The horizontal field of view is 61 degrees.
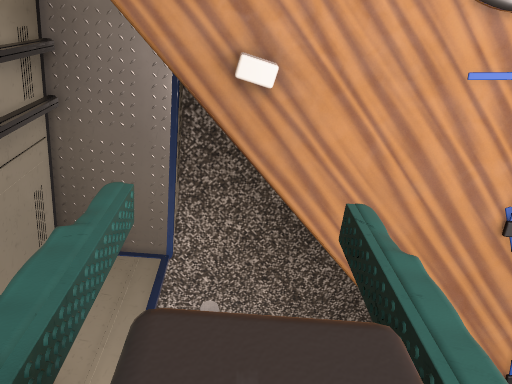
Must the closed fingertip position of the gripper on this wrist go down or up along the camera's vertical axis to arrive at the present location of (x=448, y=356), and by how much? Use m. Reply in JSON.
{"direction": "down", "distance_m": 0.027}

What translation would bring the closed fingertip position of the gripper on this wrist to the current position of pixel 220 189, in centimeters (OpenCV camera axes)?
(-11.1, -1.6, 125.7)

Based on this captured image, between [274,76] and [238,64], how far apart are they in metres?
0.047

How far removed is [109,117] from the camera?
1157mm

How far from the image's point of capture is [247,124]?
58.7 centimetres

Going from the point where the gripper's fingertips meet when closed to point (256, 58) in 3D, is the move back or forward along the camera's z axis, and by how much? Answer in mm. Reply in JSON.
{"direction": "forward", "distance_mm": 359}

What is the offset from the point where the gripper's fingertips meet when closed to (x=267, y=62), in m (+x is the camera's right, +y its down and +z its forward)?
(0.020, -0.167, 0.360)

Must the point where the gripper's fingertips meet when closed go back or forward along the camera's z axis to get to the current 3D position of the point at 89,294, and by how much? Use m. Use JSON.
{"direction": "back", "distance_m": 0.053}

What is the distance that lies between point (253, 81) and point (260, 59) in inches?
1.09

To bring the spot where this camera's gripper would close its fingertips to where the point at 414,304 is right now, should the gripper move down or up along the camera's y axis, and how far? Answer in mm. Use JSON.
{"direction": "down", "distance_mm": 21}

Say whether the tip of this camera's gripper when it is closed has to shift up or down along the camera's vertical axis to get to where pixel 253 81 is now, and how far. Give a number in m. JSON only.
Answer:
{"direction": "up", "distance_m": 0.146}

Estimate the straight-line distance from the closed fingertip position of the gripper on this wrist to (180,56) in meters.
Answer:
0.431

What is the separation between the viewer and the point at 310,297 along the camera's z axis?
1.613 m

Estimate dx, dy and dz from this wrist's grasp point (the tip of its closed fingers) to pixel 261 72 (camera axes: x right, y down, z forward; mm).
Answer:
(13, -156, 363)

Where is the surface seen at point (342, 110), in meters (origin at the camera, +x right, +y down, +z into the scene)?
(0.117, -0.111, 0.584)

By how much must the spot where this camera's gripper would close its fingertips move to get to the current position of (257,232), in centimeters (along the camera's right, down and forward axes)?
(1.1, 13.3, 132.7)

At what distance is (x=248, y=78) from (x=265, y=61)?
0.096 feet

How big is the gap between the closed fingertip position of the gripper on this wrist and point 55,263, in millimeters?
76

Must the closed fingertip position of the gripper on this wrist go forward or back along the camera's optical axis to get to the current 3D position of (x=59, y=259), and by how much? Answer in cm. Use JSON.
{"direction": "back", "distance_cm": 5.9}

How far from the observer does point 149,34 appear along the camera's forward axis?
53.7 centimetres
